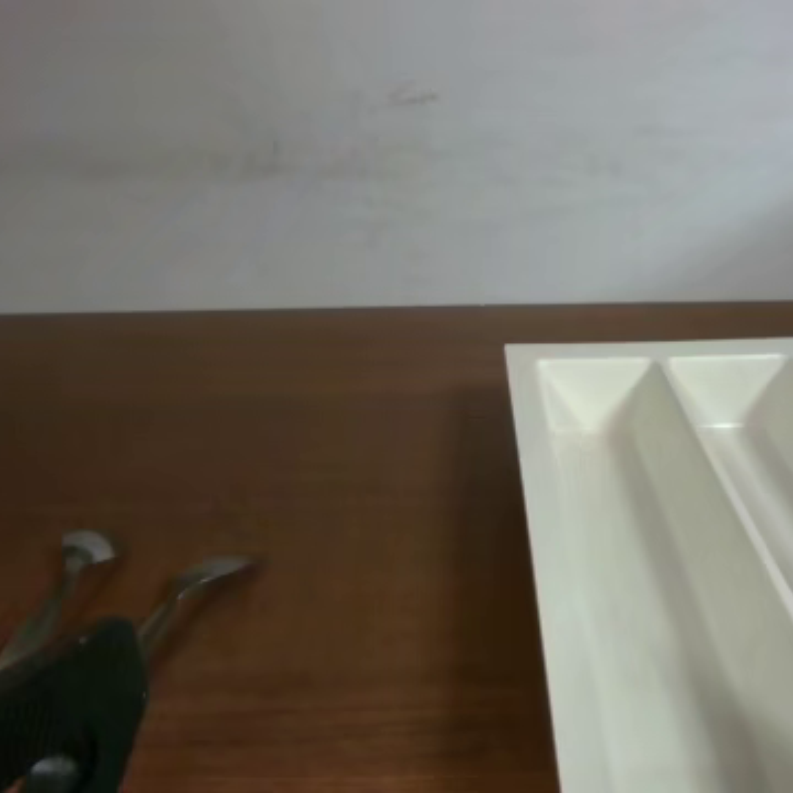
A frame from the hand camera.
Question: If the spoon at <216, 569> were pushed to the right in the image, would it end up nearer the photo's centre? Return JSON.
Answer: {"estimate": "yes"}

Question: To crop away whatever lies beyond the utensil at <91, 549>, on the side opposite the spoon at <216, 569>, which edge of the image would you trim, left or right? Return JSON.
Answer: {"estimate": "left"}

